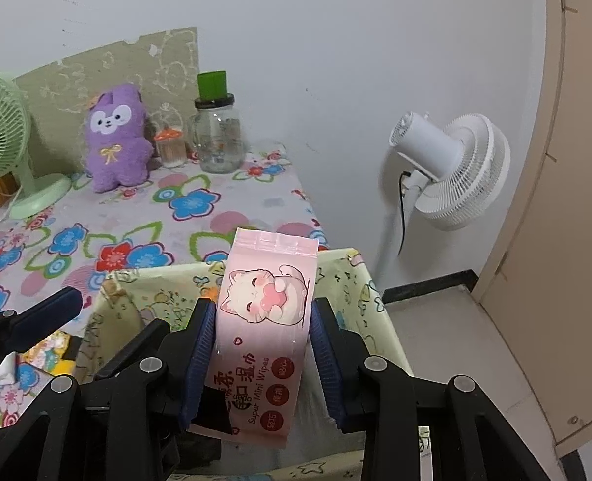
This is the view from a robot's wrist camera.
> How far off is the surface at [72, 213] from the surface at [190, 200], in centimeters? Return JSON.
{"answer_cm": 23.7}
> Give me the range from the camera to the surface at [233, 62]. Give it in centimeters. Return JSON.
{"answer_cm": 54.8}
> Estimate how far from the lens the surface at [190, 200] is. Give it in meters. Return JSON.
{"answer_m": 0.473}
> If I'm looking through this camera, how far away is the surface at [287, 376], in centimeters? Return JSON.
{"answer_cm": 11.1}
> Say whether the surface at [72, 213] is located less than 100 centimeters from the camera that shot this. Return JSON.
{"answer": true}
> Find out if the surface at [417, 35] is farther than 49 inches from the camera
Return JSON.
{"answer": false}
